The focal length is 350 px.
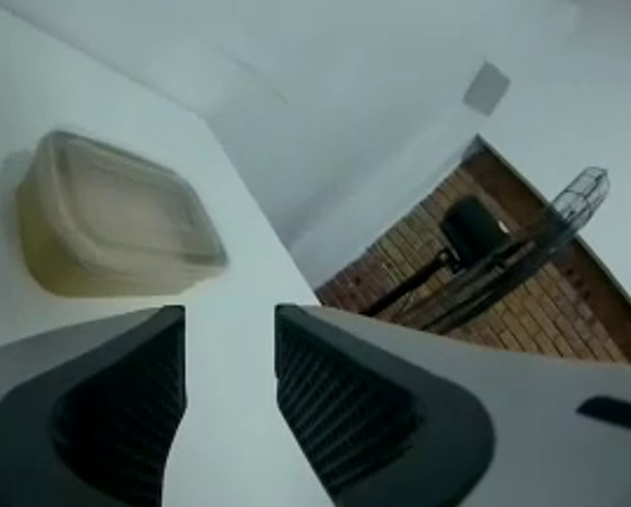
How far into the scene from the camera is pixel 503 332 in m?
1.689

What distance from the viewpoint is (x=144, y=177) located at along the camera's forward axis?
0.851ft

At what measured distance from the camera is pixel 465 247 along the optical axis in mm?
1069

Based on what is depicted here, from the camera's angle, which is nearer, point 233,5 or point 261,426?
point 261,426

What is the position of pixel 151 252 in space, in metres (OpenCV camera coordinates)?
(-0.109, 0.003, 0.226)

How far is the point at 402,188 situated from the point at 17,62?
1673 millimetres

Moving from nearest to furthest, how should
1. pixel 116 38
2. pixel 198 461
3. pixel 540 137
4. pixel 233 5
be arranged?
pixel 198 461
pixel 116 38
pixel 233 5
pixel 540 137

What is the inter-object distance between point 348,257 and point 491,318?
75.7cm

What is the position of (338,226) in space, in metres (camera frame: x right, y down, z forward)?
(0.122, -0.136, 1.859)

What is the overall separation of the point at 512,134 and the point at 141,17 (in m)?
1.673

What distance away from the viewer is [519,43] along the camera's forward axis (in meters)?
1.408

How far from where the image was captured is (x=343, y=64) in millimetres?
774

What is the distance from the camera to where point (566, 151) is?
150.0 cm

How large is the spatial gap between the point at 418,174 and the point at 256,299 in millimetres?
1478

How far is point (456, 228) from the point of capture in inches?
42.80

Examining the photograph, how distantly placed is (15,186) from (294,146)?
2.714 feet

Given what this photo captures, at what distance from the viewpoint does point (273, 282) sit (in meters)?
0.462

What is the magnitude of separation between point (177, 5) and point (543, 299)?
1.856 meters

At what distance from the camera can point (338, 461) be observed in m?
0.093

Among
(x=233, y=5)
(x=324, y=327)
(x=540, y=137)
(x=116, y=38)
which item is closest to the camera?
(x=324, y=327)

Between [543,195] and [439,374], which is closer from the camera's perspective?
[439,374]

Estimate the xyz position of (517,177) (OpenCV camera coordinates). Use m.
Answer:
(0.973, -0.313, 1.623)

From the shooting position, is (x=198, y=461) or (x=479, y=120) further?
(x=479, y=120)
